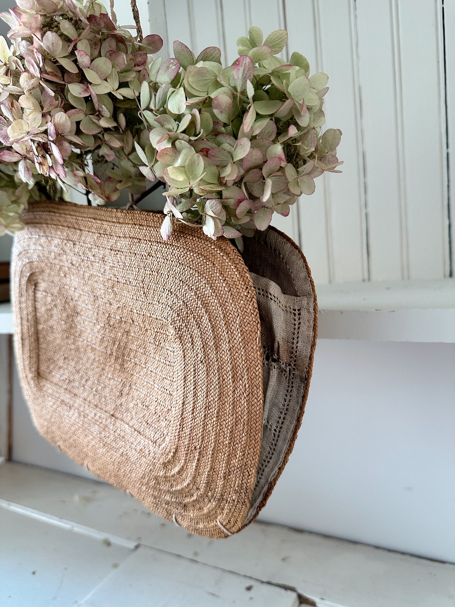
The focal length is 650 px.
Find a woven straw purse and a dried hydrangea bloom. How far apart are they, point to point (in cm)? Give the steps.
Woven straw purse: pixel (165, 356), depth ≈ 53.4 cm
Dried hydrangea bloom: pixel (236, 134), depth ≈ 47.3 cm
Gap in the image plane ≈ 17.6 cm
Depth gap = 53.4 - 47.3 = 6.1 cm
Distance = sqrt(gap in the image plane^2 + depth gap^2) = sqrt(17.6^2 + 6.1^2) = 18.6 cm
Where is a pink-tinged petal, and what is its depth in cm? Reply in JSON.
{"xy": [242, 71], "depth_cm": 44.5}
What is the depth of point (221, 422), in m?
0.493
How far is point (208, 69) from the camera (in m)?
0.456
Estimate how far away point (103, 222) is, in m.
0.563
